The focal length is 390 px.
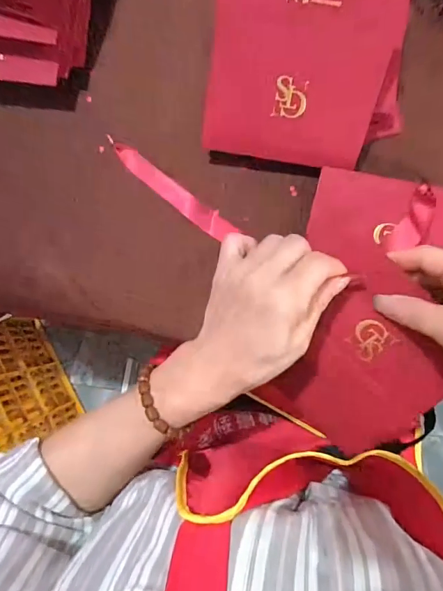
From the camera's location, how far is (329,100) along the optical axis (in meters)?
0.328

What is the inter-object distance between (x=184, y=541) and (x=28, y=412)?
26.65 inches

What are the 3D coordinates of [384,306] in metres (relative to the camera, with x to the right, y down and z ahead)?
(0.114, 0.008, 0.272)

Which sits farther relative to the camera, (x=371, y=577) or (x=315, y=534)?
(x=315, y=534)

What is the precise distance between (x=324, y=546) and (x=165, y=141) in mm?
413

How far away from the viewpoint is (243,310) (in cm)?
23.8

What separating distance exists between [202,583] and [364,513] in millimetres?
107

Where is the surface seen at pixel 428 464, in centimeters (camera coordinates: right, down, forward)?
(44.7, 36.4, 83.8)

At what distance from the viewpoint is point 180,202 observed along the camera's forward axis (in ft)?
1.226

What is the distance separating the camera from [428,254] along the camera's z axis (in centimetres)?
25.0

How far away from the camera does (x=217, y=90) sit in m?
0.333

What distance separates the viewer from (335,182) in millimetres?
339

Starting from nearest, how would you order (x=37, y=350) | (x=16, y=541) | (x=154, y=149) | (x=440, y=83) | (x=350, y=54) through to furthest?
(x=16, y=541), (x=350, y=54), (x=440, y=83), (x=154, y=149), (x=37, y=350)

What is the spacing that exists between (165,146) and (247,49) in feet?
0.535

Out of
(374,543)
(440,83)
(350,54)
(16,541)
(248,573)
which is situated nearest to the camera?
(248,573)

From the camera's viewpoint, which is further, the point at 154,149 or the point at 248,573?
the point at 154,149

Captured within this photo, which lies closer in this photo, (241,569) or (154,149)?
(241,569)

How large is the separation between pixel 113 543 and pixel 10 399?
0.586 m

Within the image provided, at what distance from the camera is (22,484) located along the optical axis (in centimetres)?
26.4

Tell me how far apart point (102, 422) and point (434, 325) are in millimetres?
227

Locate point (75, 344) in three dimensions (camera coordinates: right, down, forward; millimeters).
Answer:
(-344, 116, 917)

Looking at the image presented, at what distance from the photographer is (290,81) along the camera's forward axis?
317mm

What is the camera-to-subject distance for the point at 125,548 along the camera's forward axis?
210 mm
